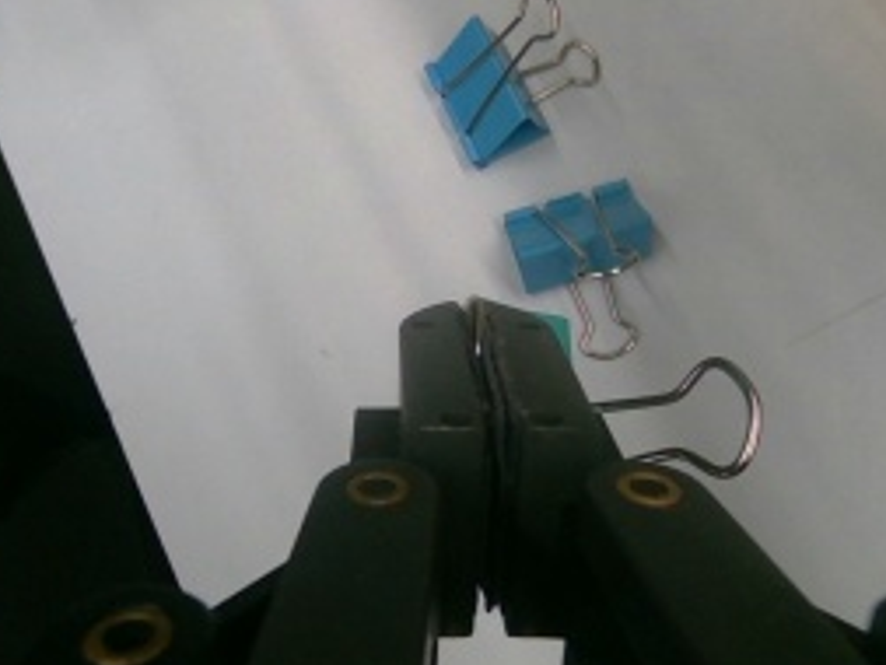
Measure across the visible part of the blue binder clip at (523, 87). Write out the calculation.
Real size ≈ 3.8 cm
Endpoints: (497, 35), (546, 132)
Apparent size = √((546 - 497)² + (132 - 35)²) = 109 px
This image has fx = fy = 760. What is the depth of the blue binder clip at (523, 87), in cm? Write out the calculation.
Distance = focal length × real size / apparent size = 760 × 3.8 / 109 = 26.5 cm
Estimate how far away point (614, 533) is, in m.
0.068
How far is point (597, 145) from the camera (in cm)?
25.8
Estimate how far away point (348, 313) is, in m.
0.259
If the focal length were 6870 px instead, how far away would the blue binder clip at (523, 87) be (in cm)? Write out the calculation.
Distance = focal length × real size / apparent size = 6870 × 3.8 / 109 = 239.5 cm
